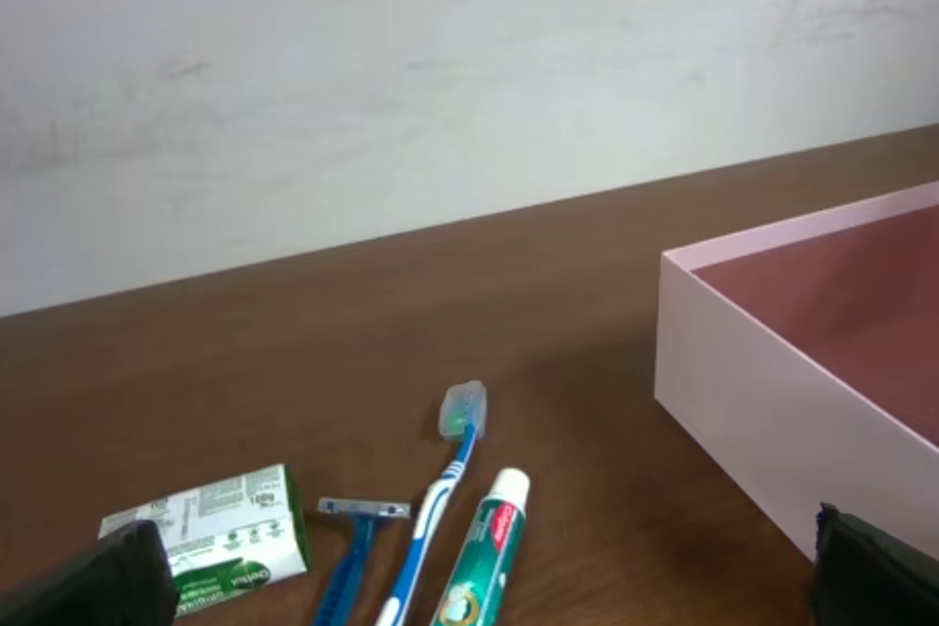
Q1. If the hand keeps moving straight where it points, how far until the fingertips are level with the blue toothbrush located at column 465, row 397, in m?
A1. About 0.250 metres.

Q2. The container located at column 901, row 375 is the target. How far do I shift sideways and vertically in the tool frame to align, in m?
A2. Right: 0.234 metres, down: 0.125 metres.

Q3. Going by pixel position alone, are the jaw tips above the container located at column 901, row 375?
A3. No.

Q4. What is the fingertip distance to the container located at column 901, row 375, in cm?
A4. About 37.0 centimetres.

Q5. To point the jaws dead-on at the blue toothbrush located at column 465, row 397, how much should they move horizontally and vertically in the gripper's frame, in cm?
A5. Left: 1.7 centimetres, down: 13.5 centimetres.

